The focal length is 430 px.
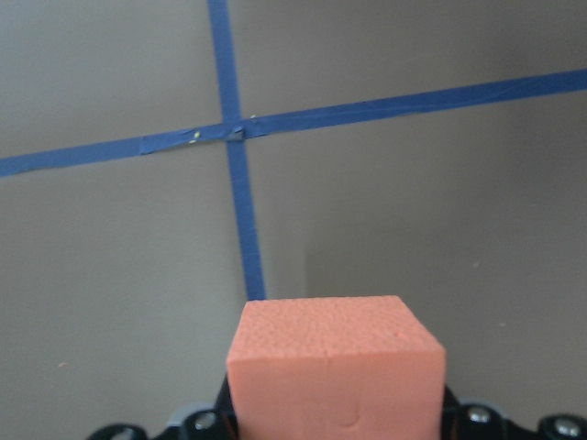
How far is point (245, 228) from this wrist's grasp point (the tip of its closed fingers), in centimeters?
9.0

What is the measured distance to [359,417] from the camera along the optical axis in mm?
119

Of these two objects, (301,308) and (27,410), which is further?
(27,410)

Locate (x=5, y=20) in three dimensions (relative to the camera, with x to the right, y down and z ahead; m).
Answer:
(-0.155, -0.108, 0.226)

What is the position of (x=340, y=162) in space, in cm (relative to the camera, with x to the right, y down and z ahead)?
(2.3, -3.0, 21.6)

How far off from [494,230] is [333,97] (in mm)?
105

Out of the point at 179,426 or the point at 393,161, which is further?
the point at 393,161

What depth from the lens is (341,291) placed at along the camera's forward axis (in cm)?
21.9

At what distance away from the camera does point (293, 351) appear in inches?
4.62

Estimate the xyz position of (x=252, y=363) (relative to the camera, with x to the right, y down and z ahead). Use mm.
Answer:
(-11, 38, 114)

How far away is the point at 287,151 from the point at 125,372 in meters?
0.15

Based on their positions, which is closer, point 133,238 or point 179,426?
point 179,426

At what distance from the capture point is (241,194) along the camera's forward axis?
221 millimetres

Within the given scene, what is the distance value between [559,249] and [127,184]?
0.728 ft

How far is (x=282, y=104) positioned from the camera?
0.712 ft

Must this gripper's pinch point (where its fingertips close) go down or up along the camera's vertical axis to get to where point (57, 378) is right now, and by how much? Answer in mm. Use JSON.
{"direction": "down", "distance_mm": 28}

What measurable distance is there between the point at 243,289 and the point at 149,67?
0.412 feet

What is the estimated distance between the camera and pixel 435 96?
211 millimetres

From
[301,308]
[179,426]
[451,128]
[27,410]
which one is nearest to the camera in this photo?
[179,426]

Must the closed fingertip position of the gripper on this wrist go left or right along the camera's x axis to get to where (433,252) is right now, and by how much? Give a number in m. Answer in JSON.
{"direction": "right", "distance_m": 0.058}

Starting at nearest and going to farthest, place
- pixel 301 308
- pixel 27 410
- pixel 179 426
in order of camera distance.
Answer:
pixel 179 426 < pixel 301 308 < pixel 27 410

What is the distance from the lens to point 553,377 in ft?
0.70

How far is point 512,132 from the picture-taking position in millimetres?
209

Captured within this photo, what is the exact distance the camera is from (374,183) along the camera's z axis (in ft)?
0.71

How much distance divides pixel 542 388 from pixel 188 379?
182 millimetres

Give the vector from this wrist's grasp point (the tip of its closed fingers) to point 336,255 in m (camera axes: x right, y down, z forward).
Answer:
(0.009, -0.041, 0.058)
